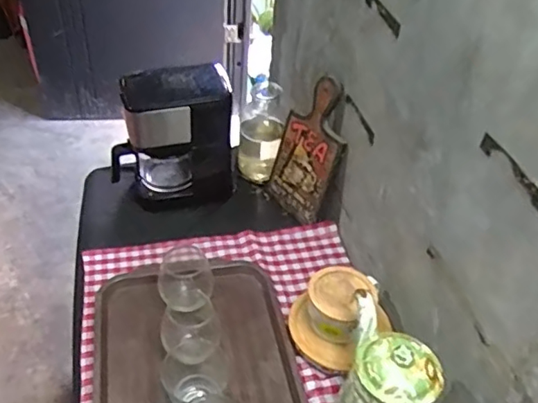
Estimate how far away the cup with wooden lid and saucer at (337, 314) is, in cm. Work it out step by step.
Edge pixels: (298, 352), (374, 280)
Actual size ~ 16.0 cm
Size in the image = sqrt((374 - 298)**2 + (352 - 280)**2) = 105 px
Focal length ~ 550 px
Distance from the camera = focal length * actual size / size in the image = 550 * 16.0 / 105 = 83.8 cm
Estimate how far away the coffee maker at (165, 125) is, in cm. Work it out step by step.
Edge pixels: (172, 66), (172, 203)
Actual size ~ 26.7 cm
Size in the image = 203 - 66 = 137 px
Distance from the camera = focal length * actual size / size in the image = 550 * 26.7 / 137 = 107.2 cm
